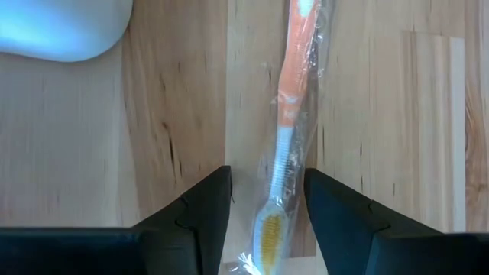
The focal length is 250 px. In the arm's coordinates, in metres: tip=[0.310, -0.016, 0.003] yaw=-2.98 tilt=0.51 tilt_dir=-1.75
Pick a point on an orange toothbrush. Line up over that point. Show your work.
Orange toothbrush: pixel (286, 137)
Spot straight below the gripper: (268, 182)
Offset right in the picture ~ 0.007 m
Offset up in the picture ~ 0.020 m
Picture right, in the arm's axes = (cos(yaw), sin(yaw)) = (cos(-2.98), sin(-2.98)) = (-0.987, -0.161)
Picture up, in the arm's axes = (-sin(yaw), cos(yaw)) = (0.161, -0.987)
Move = offset right * picture right + offset up * picture up = 0.007 * (-0.987, -0.161) + 0.020 * (0.161, -0.987) = (-0.004, -0.021) m
Goal = tip + move = (0.310, -0.016) + (-0.004, -0.021) = (0.306, -0.037) m
Length of the move = sqrt((-0.004)**2 + (-0.021)**2) = 0.021 m
Already lined up (within 0.02 m)? 0.021 >= 0.02, so no
